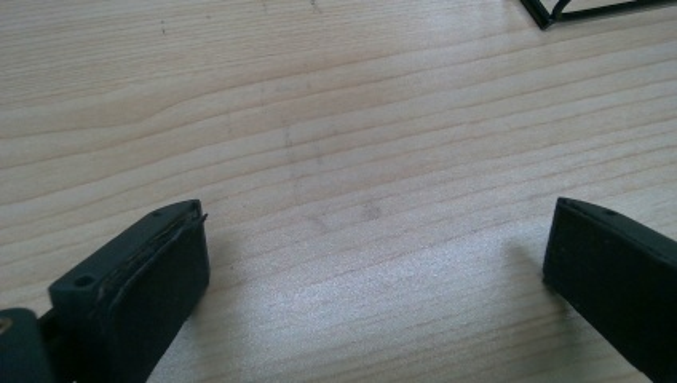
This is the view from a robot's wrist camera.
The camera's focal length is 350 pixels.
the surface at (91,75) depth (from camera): 13.4 centimetres
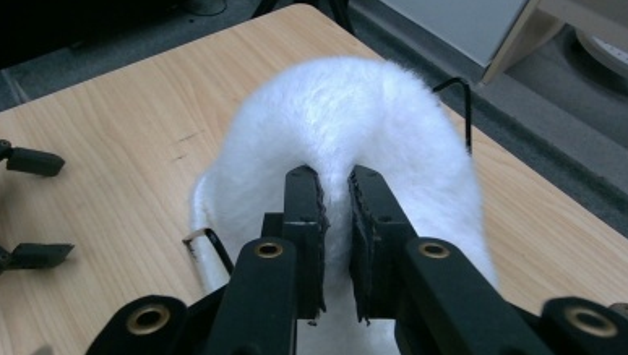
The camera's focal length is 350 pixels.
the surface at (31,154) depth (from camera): 30.7 centimetres
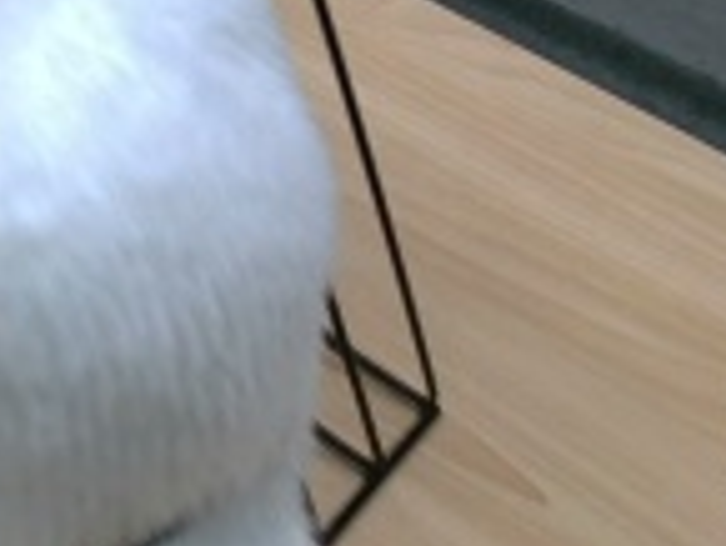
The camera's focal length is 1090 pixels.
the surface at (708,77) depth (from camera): 145.0 centimetres
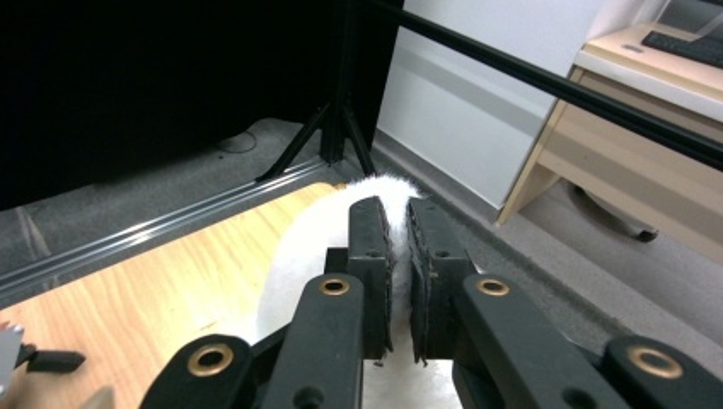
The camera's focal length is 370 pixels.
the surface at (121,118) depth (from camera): 122.2 centimetres
